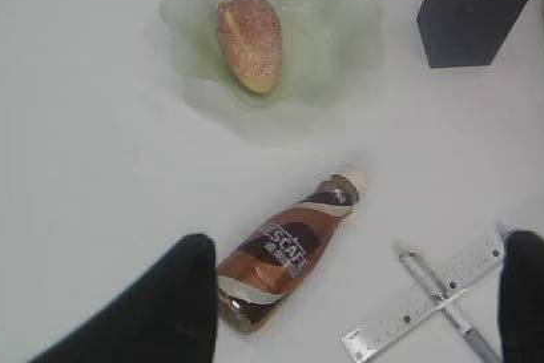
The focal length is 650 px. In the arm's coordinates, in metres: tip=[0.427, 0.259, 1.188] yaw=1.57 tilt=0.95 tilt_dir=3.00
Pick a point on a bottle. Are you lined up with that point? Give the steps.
Bottle: pixel (261, 274)
Going straight down, the gripper lands: below the image
Error right in the image: about 0.001 m
Error up in the image: about 0.123 m
Image right, in the arm's axes = (cos(yaw), sin(yaw)) = (cos(1.57), sin(1.57)) = (0.001, 1.000)
Image up, in the arm's axes = (-sin(yaw), cos(yaw)) = (-1.000, 0.001)
Move = error right * image right + error up * image up = 0.001 * (0.001, 1.000) + 0.123 * (-1.000, 0.001) = (-0.123, 0.001) m
Target = tip + move = (0.427, 0.259) + (-0.123, 0.001) = (0.304, 0.260) m
Distance to move = sqrt((-0.123)^2 + 0.001^2) = 0.123 m
Lined up (within 0.02 m)? 0.123 >= 0.02, so no
